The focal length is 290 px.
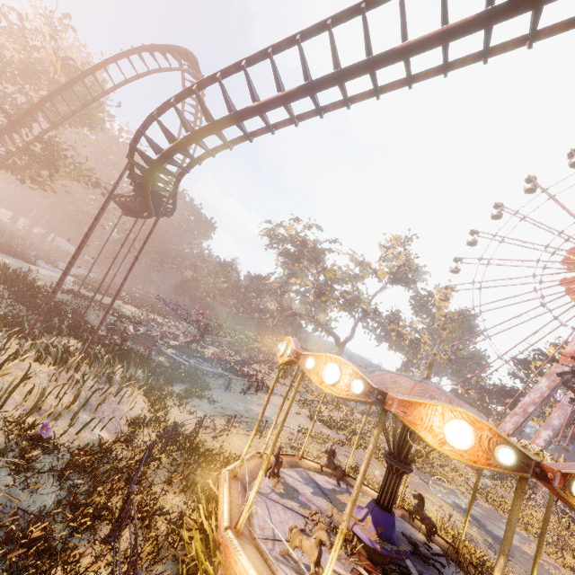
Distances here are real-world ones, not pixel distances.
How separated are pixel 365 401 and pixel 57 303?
27922 mm

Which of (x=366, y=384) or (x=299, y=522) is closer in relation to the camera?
(x=366, y=384)

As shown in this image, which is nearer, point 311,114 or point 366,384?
point 366,384

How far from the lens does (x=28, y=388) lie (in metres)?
9.35

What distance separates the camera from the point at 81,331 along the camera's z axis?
753 inches

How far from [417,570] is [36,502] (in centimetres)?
886

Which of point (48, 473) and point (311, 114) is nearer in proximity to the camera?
point (48, 473)

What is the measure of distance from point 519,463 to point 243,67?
11261 mm

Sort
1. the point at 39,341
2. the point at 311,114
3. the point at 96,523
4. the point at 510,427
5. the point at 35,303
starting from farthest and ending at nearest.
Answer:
the point at 510,427, the point at 35,303, the point at 39,341, the point at 311,114, the point at 96,523

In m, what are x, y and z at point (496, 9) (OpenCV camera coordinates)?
(4.61, -6.13, 6.34)

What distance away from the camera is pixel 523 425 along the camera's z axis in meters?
31.2

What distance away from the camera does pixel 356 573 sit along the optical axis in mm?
6047

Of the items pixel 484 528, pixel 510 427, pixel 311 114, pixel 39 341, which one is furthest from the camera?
pixel 510 427

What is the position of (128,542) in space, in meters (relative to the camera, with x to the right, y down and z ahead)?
(-3.59, 5.73, 6.46)

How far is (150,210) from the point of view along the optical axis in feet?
51.7

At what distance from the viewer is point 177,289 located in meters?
65.5

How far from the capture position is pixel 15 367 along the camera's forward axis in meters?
9.99

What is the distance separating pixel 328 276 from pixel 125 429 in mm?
46580

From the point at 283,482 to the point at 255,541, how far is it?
2904 mm

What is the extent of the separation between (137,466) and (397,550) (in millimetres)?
7067

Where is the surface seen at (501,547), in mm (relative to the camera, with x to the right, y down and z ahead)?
(2831, 3437, 3799)

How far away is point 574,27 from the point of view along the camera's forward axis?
270 inches

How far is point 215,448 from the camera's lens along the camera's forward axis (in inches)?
460
